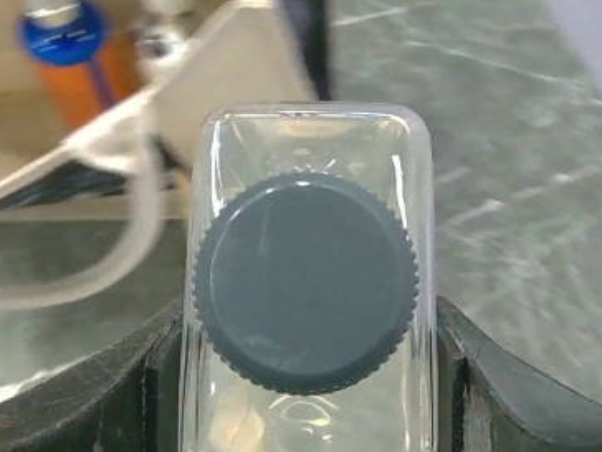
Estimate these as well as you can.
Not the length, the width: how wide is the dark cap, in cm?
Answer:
3
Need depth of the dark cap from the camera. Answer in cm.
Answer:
10
